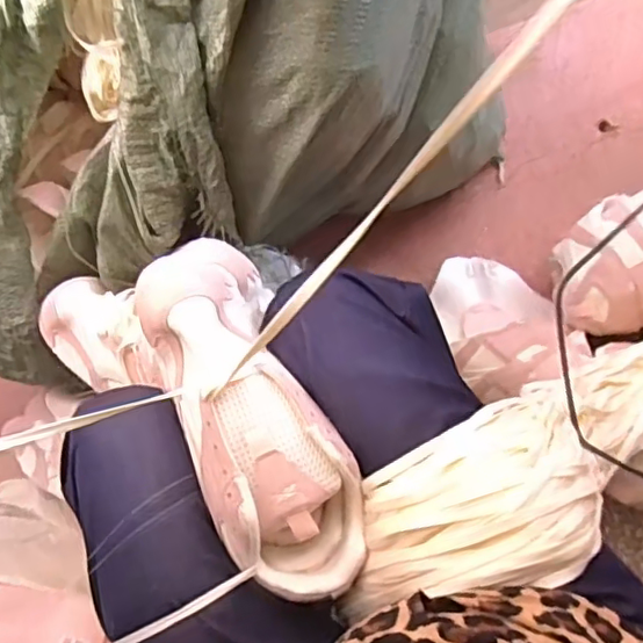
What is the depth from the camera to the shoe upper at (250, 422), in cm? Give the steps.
Opposite edges: (191, 242), (323, 598)
True size parallel to the image plane ≈ 28.7 cm
Apparent size = √((323 − 191)² + (598 − 242)²) = 380 px
Focal length ≈ 660 px
Distance = focal length × true size / apparent size = 660 × 28.7 / 380 = 49.8 cm
